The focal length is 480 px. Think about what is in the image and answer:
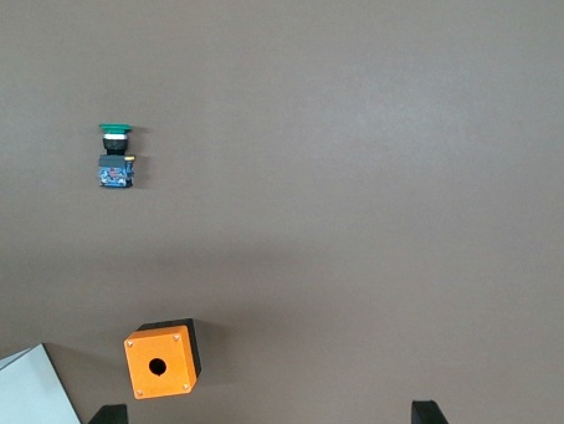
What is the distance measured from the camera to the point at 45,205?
2.110 ft

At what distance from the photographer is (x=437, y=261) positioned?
0.618 metres

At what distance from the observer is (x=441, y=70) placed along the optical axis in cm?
59.7

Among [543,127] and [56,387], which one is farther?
[56,387]

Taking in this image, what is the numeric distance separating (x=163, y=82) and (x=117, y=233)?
0.203 metres

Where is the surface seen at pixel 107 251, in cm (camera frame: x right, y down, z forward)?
(-23.1, 5.3, 64.4)

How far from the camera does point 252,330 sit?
64.2cm

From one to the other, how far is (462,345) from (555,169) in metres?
0.257

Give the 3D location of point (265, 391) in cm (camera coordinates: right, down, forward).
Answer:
(-2.3, 24.5, 64.8)

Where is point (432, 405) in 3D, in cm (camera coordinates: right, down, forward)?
(4.5, 5.8, 13.8)

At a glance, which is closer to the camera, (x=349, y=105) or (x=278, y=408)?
(x=349, y=105)

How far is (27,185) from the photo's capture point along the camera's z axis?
0.642 meters

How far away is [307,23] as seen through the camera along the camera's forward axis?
60.3 cm

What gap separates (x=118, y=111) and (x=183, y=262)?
0.211 metres

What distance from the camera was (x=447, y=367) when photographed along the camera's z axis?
62.9 cm

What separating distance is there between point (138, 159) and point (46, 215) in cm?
14.5

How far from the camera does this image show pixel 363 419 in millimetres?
643

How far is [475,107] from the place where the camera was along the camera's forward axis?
598mm

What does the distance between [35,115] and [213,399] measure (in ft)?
1.450

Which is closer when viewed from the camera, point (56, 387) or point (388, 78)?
point (388, 78)

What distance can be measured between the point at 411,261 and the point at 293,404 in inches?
9.97
